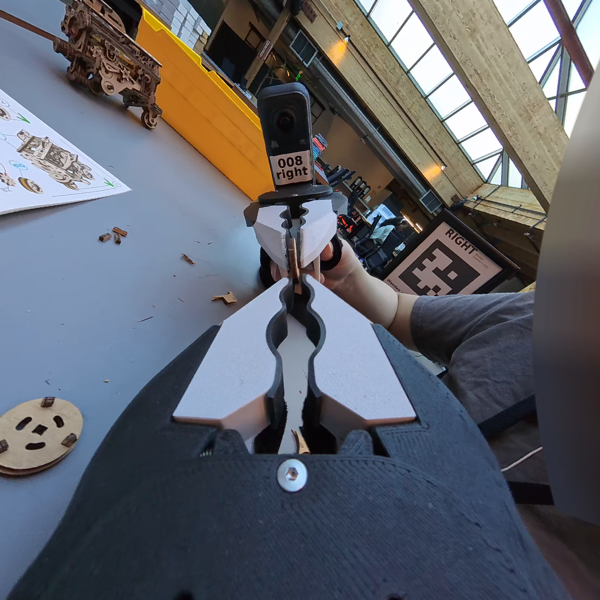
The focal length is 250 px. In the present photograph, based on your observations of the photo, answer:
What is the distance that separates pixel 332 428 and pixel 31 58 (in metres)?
0.450

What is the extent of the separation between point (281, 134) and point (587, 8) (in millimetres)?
6820

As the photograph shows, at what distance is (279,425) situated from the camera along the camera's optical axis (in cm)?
17.5

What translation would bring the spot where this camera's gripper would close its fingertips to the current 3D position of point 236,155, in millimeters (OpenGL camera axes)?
(-111, 241, -291)

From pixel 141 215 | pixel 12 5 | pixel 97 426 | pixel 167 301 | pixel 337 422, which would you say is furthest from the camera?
pixel 12 5

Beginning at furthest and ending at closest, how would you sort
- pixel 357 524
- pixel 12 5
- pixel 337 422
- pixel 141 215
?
pixel 12 5 → pixel 141 215 → pixel 337 422 → pixel 357 524

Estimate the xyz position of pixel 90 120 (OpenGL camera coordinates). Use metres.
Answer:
(-0.220, 0.189, -0.264)

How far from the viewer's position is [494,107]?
129.38 inches

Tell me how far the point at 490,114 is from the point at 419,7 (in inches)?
60.64

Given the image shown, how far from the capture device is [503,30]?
2.969 m

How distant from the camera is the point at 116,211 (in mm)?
203

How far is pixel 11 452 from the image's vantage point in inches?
3.30

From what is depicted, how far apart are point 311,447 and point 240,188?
449 millimetres

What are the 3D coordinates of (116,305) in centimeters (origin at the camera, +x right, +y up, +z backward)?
(-11.0, -0.3, -15.0)

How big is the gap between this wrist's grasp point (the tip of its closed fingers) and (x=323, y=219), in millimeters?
48

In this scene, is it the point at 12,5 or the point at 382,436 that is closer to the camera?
the point at 382,436

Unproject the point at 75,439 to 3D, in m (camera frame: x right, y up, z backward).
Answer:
(-0.084, -0.052, -0.094)

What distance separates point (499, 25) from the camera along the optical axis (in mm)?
2957

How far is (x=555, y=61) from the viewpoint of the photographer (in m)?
3.931

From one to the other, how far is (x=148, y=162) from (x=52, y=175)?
0.139m

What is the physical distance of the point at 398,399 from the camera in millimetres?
69

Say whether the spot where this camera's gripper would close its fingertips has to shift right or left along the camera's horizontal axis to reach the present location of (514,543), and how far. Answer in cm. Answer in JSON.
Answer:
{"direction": "right", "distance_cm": 3.8}

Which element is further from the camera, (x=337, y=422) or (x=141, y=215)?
(x=141, y=215)

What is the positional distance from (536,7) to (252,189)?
600.0 cm

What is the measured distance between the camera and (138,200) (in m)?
0.233

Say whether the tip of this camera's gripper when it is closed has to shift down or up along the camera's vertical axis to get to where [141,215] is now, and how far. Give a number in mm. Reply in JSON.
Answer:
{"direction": "up", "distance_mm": 60}

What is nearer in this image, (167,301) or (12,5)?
(167,301)
